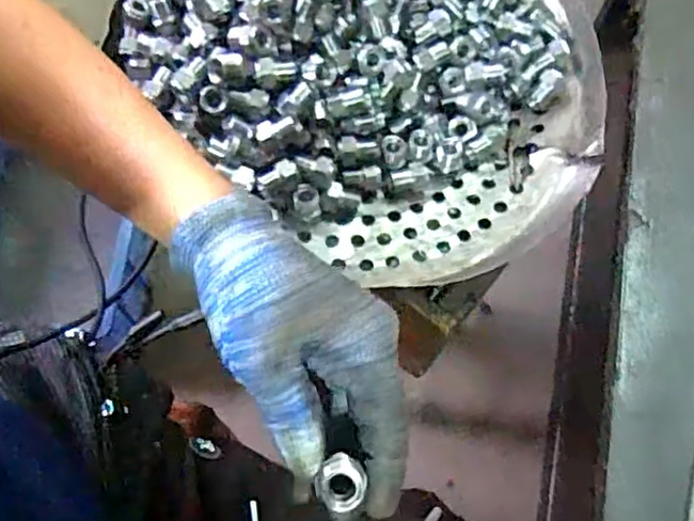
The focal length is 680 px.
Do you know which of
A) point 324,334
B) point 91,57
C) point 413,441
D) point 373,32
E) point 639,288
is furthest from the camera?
point 413,441

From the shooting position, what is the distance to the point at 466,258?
50.0 centimetres

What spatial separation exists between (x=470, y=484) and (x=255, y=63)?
0.69 meters

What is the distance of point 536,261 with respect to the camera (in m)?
1.04

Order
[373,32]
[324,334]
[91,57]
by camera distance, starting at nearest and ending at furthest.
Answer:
[324,334] < [91,57] < [373,32]

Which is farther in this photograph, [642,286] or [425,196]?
[425,196]

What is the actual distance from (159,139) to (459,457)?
790 mm

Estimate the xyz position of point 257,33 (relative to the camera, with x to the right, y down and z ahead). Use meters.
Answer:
(-0.062, -0.158, 0.486)

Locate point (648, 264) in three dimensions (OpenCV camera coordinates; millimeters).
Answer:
(203, 3, 461)

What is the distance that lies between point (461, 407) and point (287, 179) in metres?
0.64

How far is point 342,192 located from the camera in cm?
51.3

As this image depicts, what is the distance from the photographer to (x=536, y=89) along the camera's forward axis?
1.817ft

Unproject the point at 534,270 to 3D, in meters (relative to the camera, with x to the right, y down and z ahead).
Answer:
(0.287, 0.017, 1.047)

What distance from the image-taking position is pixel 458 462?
97.5cm

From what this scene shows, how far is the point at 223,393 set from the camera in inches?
39.53

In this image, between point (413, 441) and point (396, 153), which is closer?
point (396, 153)

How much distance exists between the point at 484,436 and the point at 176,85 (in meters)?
0.71

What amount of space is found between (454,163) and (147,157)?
0.29 meters

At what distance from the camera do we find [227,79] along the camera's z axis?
0.49 metres

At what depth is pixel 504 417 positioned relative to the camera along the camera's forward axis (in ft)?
3.27

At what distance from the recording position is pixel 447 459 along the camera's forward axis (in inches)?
38.65

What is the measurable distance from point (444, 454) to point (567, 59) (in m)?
0.62

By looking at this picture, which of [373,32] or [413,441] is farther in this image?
[413,441]
